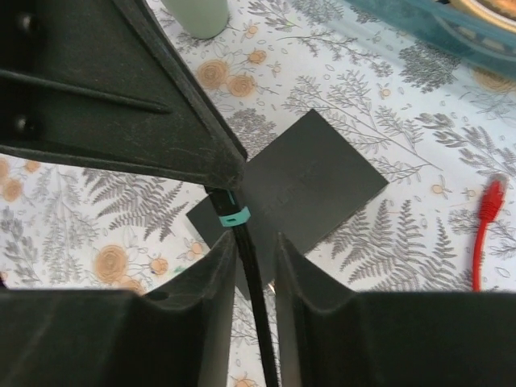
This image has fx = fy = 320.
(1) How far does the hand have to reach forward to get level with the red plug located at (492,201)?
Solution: Around 8.3 cm forward.
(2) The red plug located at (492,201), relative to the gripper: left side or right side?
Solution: Right, I think.
